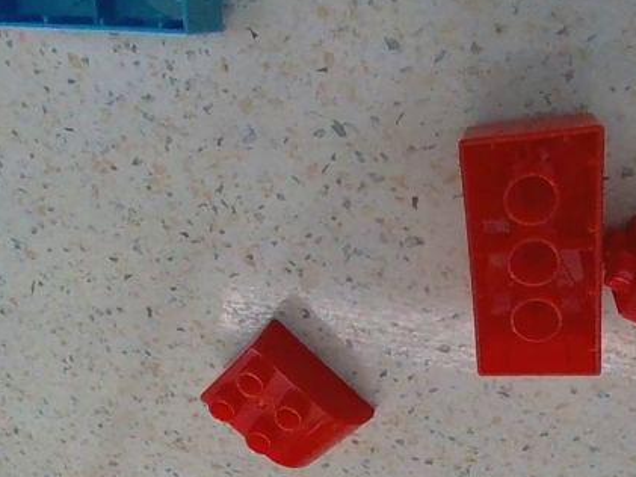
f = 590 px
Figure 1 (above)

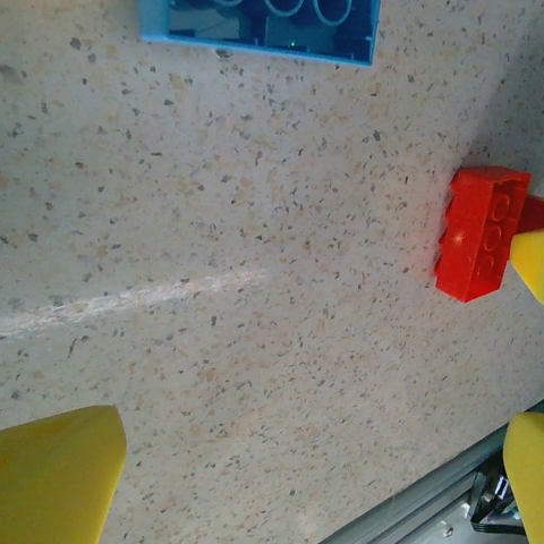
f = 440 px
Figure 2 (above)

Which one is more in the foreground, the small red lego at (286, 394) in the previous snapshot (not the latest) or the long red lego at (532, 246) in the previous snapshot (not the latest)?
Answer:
It looks like the long red lego is nearer.
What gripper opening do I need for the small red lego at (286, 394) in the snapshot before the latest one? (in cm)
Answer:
Looks like 4.4 centimeters.
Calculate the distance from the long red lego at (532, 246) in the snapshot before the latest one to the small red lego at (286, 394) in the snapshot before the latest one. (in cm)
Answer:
approx 8.8 centimeters
